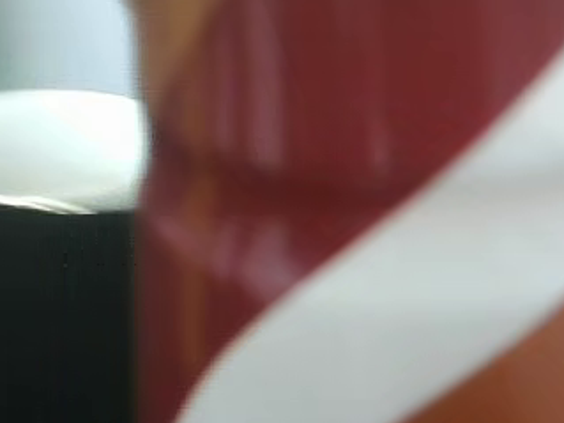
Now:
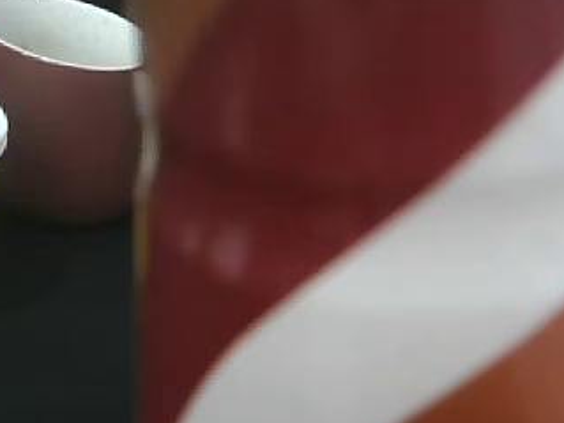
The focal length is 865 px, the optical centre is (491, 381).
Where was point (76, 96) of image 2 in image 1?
out of view
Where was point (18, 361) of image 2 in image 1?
out of view
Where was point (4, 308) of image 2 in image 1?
out of view
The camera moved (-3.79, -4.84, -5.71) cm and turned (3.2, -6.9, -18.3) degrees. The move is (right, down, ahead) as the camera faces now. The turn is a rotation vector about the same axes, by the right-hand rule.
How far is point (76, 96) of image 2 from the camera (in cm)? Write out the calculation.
In image 1: out of view, so can't triangulate
Estimated depth: about 39.1 cm
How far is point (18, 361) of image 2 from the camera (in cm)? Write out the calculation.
In image 1: out of view, so can't triangulate
Estimated depth: about 32.9 cm
